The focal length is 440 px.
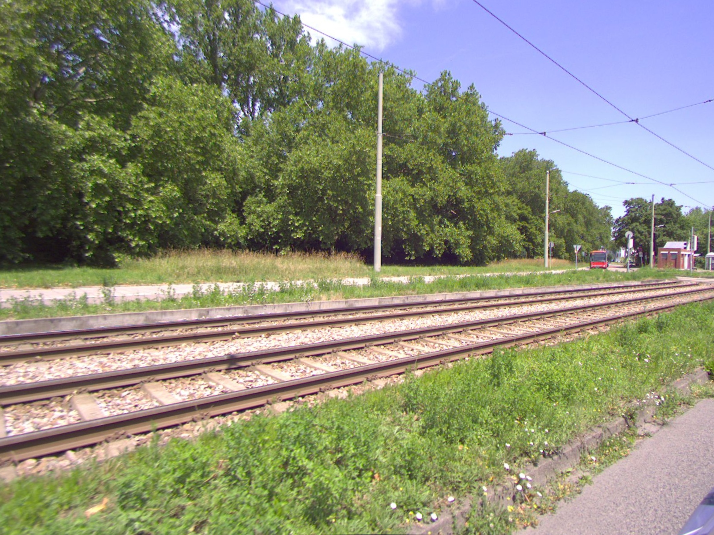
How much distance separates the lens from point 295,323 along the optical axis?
7.92 meters

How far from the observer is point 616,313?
11.8 metres

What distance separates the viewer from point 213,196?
3076 cm

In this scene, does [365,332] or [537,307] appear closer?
[365,332]

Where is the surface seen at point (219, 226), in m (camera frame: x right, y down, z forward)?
(-9.26, -2.68, 30.36)

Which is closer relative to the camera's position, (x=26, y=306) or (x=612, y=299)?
(x=26, y=306)

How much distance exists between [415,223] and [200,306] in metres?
31.1

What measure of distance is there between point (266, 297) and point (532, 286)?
1221 centimetres

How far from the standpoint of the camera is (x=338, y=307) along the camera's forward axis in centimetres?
1047

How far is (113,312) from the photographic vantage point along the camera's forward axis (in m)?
8.33

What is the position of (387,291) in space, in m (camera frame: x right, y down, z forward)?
(0.92, 0.70, 13.18)

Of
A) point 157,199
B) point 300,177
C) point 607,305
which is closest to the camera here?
point 607,305

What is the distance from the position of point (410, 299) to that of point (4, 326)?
30.5 ft

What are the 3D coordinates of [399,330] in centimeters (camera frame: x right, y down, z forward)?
(72, 100, 735)

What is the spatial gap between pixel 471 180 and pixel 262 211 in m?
23.3

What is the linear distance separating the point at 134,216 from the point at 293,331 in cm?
1766

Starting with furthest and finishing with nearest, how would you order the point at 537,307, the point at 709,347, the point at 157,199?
the point at 157,199 → the point at 537,307 → the point at 709,347

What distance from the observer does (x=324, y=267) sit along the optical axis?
19.8 m

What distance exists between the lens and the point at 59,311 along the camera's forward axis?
310 inches

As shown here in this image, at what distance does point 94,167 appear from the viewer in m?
21.0

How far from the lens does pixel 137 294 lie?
11.5 meters

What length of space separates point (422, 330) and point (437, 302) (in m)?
5.07

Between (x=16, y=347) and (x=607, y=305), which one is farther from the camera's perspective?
(x=607, y=305)
